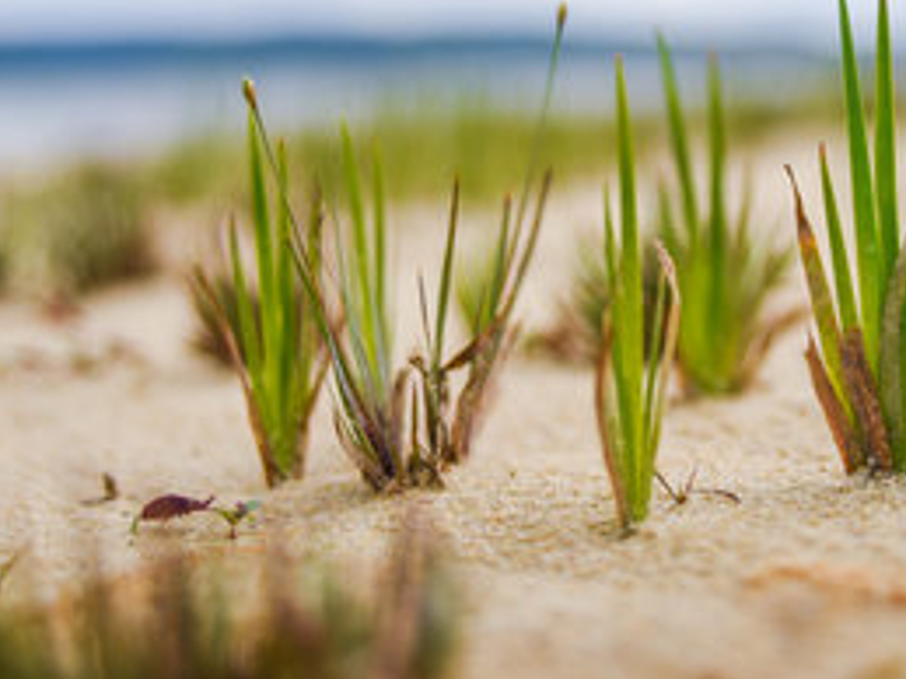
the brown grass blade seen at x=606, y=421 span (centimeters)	5.1
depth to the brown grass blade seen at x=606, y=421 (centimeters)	40.0
